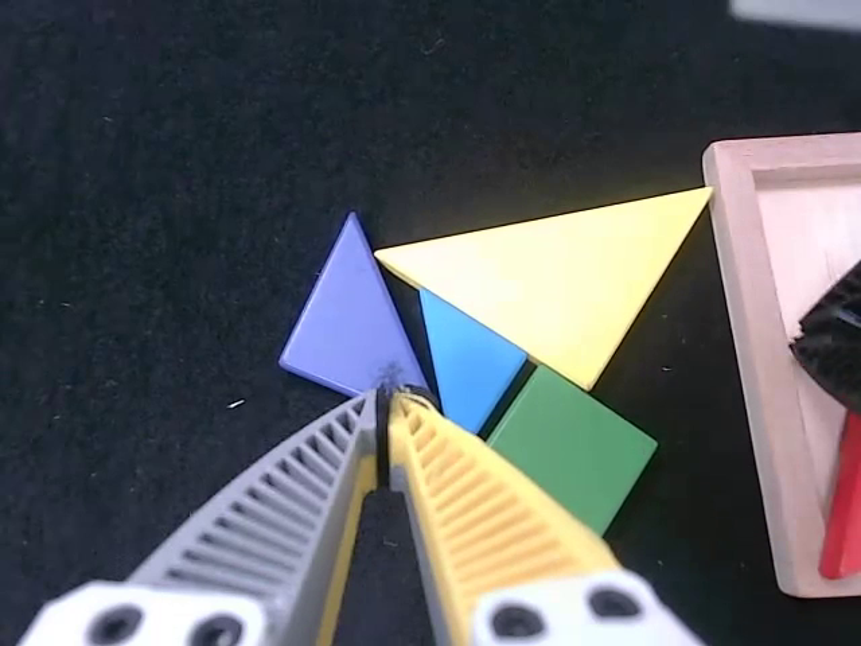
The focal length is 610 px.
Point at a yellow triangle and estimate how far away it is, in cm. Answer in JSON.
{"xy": [560, 285], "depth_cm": 16.4}
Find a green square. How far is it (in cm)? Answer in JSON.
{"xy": [557, 434], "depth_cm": 15.2}
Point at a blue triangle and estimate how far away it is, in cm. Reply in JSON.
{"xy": [347, 343], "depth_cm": 16.0}
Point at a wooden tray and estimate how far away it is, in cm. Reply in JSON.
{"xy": [787, 194], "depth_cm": 17.0}
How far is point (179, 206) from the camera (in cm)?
18.9
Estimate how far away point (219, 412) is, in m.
0.170
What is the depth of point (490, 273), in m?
0.165
